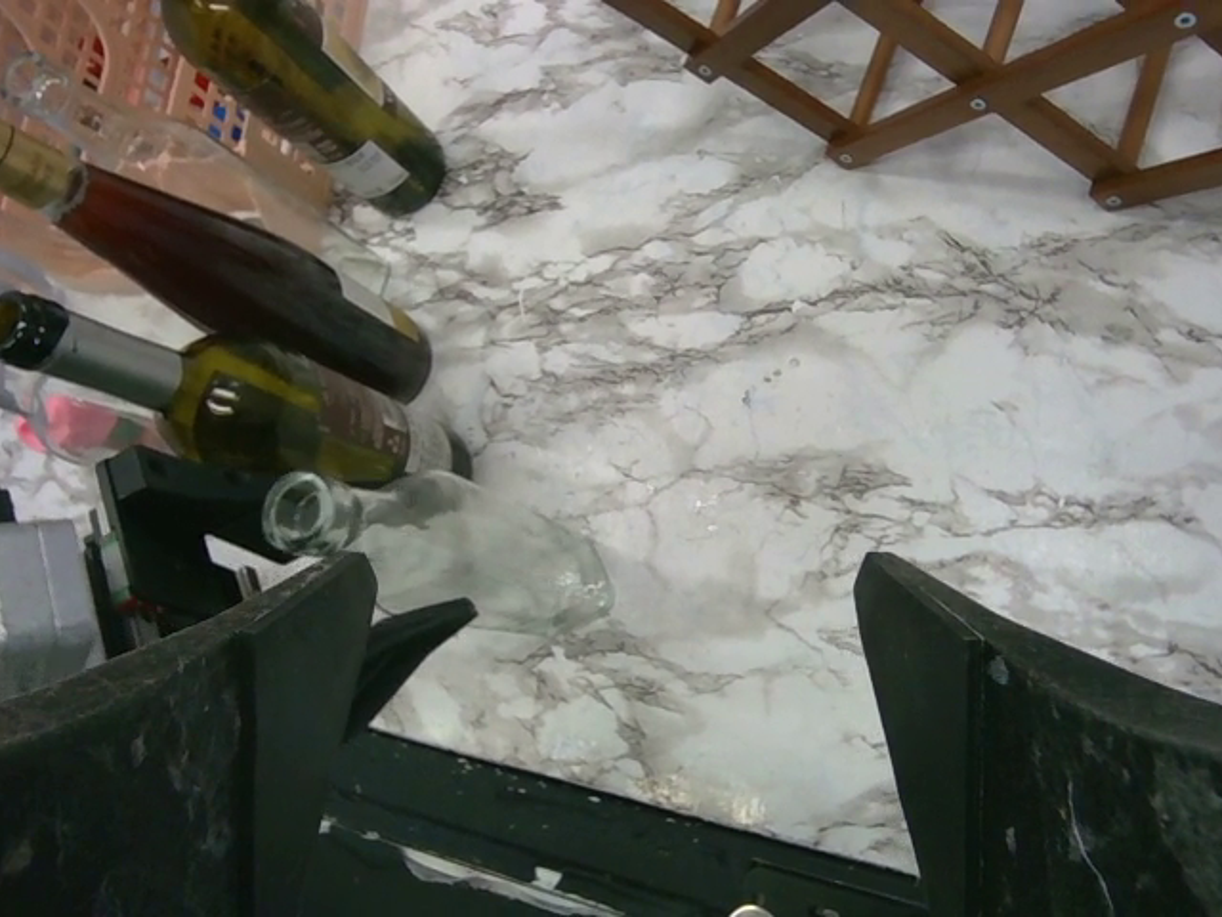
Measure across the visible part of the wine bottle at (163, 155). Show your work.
Real span ~ 25.8 cm
Endpoints: (5, 71), (389, 276)
Span in the image = sqrt((389 - 5)**2 + (276 - 71)**2) = 435 px
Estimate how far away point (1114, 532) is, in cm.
43.3
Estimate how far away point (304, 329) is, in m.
0.482
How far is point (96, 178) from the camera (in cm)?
37.4
